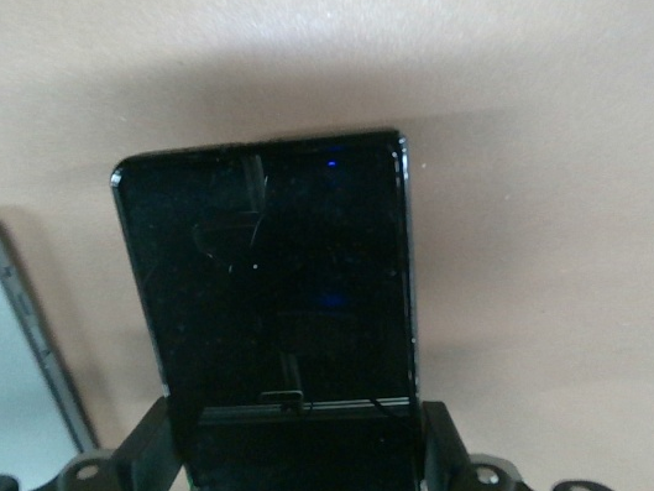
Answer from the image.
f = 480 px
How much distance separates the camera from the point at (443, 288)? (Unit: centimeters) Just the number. 15.9
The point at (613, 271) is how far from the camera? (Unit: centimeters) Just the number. 15.5
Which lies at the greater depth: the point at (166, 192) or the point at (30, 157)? point at (30, 157)
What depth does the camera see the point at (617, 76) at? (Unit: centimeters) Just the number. 13.3
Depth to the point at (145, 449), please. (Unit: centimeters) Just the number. 12.4
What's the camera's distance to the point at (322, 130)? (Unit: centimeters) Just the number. 14.1
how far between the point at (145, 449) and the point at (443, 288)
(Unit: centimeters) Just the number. 10.0
